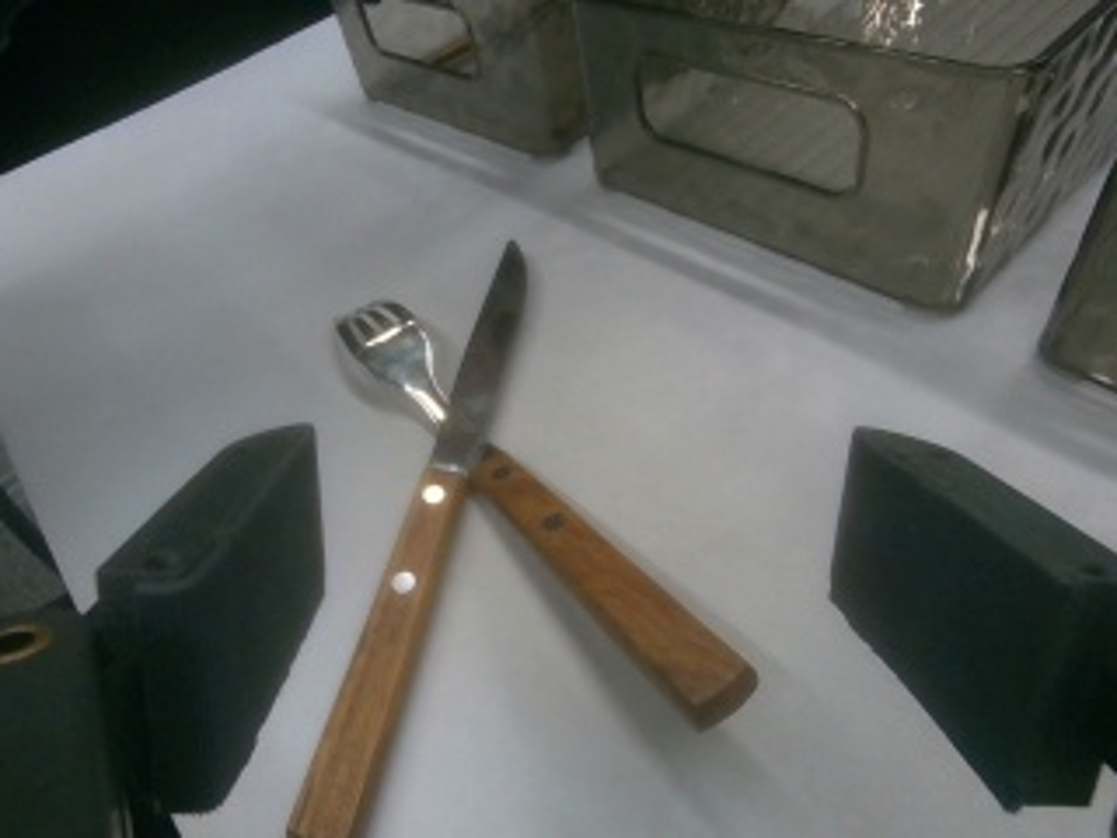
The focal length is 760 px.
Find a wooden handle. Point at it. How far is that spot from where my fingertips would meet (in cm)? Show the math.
Where the fingertips would meet: at (568, 463), depth ≈ 11.2 cm
Wooden handle: at (685, 658), depth ≈ 14.9 cm
Ahead = object depth - fingertip depth = 14.9 - 11.2 = 3.7 cm
Right of the fingertips ≈ 2.6 cm
Down from the fingertips ≈ 4.0 cm
Distance = √(ahead² + right² + down²) = √(3.7² + 2.6² + 4.0²) = 6.0 cm
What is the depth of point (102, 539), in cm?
23.8
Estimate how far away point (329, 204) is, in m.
0.35
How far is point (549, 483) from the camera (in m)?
0.22
